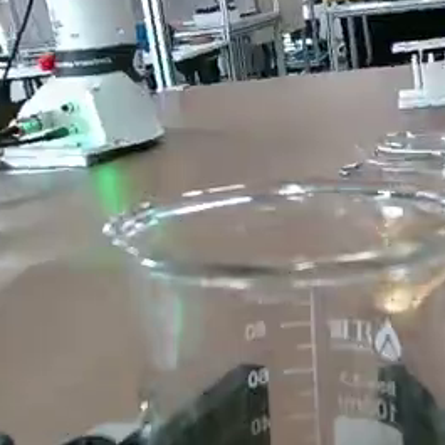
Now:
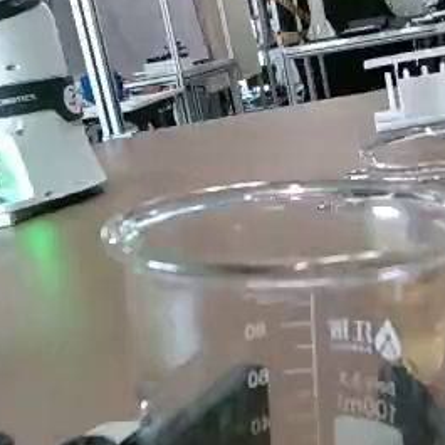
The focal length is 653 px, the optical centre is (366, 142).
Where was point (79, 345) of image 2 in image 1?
hidden
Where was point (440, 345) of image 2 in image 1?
moved
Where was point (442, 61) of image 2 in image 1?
out of view
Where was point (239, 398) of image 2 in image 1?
moved
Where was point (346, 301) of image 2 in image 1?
moved
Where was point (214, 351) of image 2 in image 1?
moved
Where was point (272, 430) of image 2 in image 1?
moved
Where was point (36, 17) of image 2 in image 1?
out of view
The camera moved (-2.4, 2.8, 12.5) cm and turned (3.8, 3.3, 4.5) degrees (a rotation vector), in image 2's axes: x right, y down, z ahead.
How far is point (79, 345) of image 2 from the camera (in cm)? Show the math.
Match in image 1: hidden, so can't triangulate
Depth by eye ~ 37.9 cm
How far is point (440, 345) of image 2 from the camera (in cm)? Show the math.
Match in image 1: it moved, so can't triangulate
Depth by eye ~ 12.2 cm
